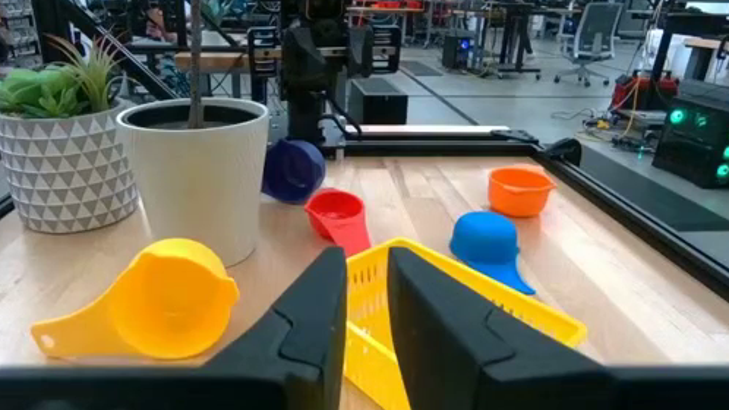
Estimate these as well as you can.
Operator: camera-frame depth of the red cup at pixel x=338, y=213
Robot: 52.4 centimetres
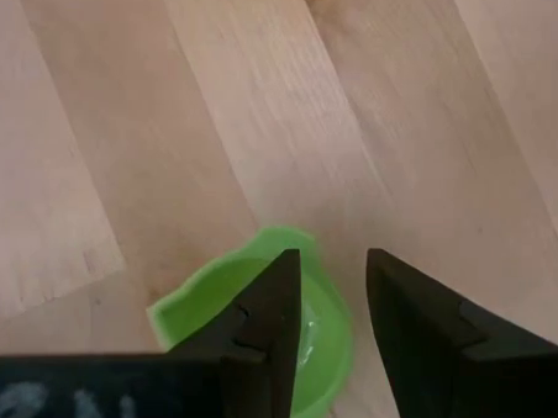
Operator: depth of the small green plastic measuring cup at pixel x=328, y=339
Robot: 13.6 centimetres
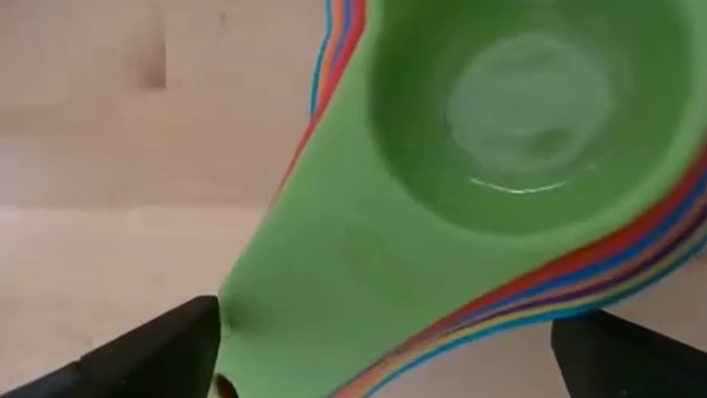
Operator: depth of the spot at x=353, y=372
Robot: 9.7 centimetres
